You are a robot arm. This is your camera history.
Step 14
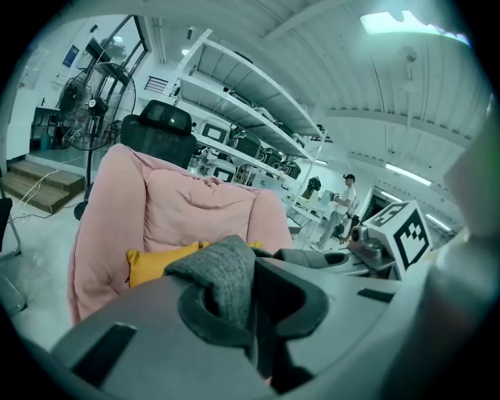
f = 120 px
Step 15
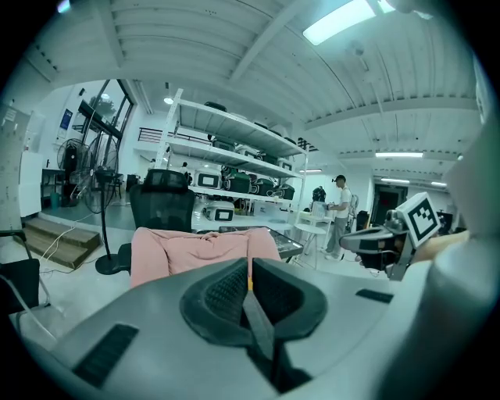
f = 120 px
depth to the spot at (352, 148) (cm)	279.1
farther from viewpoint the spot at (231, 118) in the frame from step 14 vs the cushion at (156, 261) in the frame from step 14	spot at (231, 118) in the frame from step 14
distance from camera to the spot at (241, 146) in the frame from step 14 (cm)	120.6
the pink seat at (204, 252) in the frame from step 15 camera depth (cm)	44.7
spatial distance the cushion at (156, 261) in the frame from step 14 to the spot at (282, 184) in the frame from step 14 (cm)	168.3
